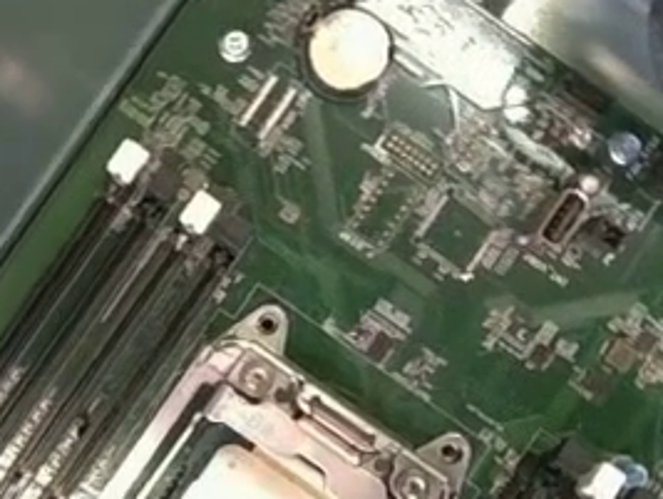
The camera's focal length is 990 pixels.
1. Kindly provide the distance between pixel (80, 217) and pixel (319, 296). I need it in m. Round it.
Approximately 0.06 m.
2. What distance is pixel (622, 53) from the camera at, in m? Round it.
Approximately 0.27 m.
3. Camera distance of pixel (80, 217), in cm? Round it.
Depth: 24 cm.
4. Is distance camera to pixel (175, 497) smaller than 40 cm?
Yes
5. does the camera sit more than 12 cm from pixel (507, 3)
Yes
